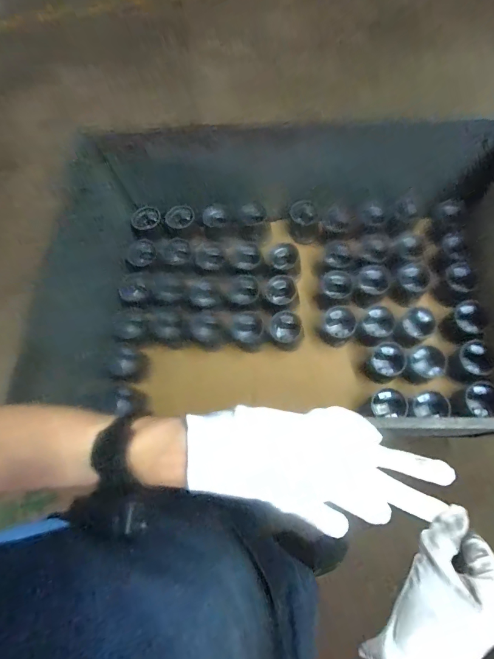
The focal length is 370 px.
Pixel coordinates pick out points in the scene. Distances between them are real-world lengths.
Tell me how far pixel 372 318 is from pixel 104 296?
0.783 m

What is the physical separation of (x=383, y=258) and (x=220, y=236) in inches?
21.15

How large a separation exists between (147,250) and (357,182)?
0.689 m

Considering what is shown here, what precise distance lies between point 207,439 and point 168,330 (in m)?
0.823

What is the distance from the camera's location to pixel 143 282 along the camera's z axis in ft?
3.770

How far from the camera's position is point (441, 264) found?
1.018 meters

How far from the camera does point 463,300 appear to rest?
0.974m

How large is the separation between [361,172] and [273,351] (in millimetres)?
609

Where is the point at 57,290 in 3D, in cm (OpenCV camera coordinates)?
(-53.0, -11.2, 111.3)

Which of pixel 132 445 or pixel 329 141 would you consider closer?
pixel 132 445

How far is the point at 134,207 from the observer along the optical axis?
119.6 cm

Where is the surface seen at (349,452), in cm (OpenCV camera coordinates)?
(9.5, 11.3, 33.0)

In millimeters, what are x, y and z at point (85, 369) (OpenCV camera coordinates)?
(-460, 116, 1126)

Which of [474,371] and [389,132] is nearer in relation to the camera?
[474,371]

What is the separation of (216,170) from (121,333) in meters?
0.564

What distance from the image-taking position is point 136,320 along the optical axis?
1140mm

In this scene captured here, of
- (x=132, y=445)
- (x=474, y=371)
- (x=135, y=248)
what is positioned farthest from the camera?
(x=135, y=248)

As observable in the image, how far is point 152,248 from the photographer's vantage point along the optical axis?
1204 millimetres

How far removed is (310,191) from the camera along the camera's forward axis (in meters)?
1.158

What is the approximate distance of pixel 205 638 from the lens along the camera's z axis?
28.8 cm

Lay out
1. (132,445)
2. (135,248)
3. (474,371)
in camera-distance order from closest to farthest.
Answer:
1. (132,445)
2. (474,371)
3. (135,248)

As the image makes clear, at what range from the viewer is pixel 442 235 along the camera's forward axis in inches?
40.49
